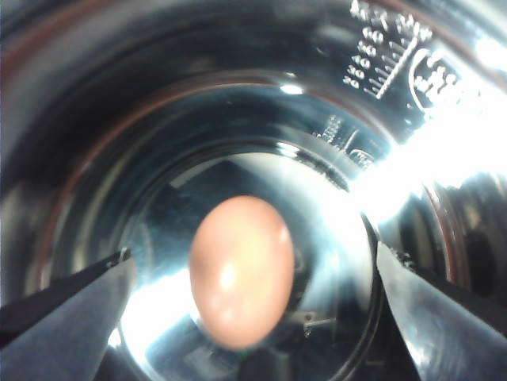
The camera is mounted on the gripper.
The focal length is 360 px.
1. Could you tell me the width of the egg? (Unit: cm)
3.9 cm
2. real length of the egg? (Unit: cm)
5.7 cm
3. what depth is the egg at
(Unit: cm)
12.5 cm
